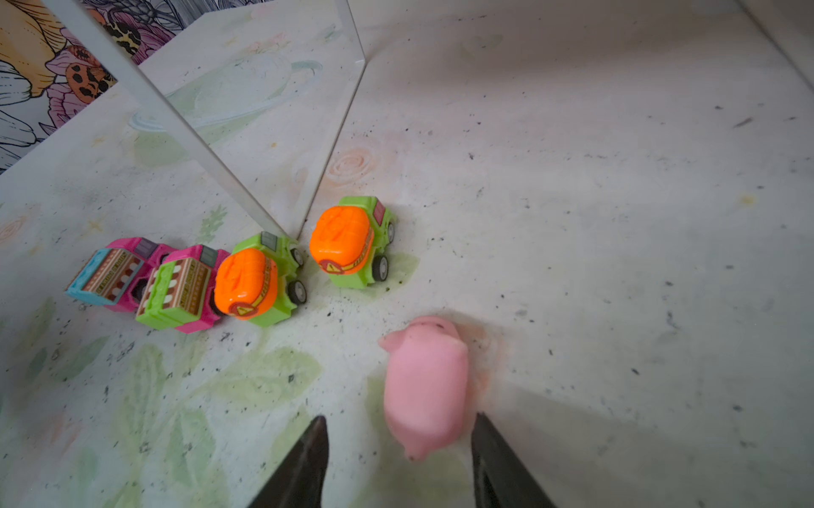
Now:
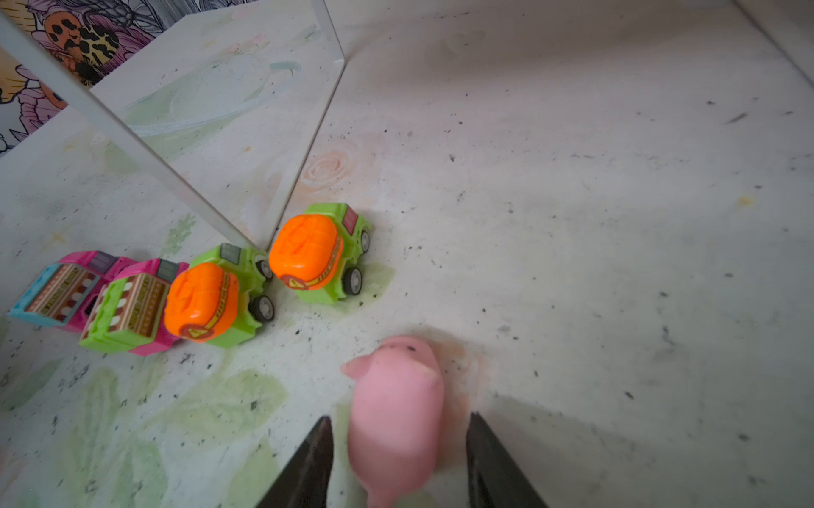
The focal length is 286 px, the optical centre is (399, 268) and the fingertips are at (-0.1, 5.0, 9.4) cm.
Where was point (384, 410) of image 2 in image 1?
[417, 377]
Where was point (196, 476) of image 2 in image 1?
[241, 438]
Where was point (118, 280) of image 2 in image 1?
[167, 263]
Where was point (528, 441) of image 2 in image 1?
[543, 410]
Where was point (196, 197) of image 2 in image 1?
[238, 187]
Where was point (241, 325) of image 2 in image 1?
[279, 306]
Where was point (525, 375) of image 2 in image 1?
[541, 353]
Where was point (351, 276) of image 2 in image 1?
[379, 263]
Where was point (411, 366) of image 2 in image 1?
[442, 339]
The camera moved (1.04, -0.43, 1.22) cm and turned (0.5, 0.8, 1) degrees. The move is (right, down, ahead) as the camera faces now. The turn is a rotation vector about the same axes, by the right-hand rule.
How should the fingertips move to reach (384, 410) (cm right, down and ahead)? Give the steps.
Same point in image 1: (417, 377)
Lens distortion: small
Without the rotation = (417, 377) rotated by (-0.5, -0.8, -1) degrees = (415, 379)
Disparity in x = 415 - 384 = 31 px
Pixels from centre = 415 - 399 = 16 px
Depth = (focal length × move right - pixels from centre × move ahead) / disparity = (286 × 1.04 - 16 × 1.22) / 31 = (297.44 - 19.52) / 31 = 277.92 / 31 = 9.0 cm
Right of the camera ≈ -0.5 cm
Down from the camera ≈ 4.2 cm
Offset = (right, down, depth) - fingertips = (-0.5, 4.2, 9.0) - (-0.1, 5.0, 9.4) = (-0.4, -0.8, -0.4) cm
Between the fingers? yes
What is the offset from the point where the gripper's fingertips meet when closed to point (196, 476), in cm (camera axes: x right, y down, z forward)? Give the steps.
Same point in image 1: (241, 438)
Lens distortion: small
Without the rotation = (241, 438) rotated by (-0.5, -0.8, -1) degrees = (238, 446)
Disparity in x = 238 - 196 = 42 px
Pixels from centre = 238 - 399 = -161 px
Depth = (focal length × move right - pixels from centre × move ahead) / disparity = (286 × 1.04 - (-161) × 1.22) / 42 = (297.44 - (-196.42)) / 42 = 493.86 / 42 = 11.8 cm
Right of the camera ≈ -8.4 cm
Down from the camera ≈ 8.1 cm
Offset = (right, down, depth) - fingertips = (-8.4, 8.1, 11.8) - (-0.1, 5.0, 9.4) = (-8.3, 3.1, 2.4) cm
Between the fingers? no
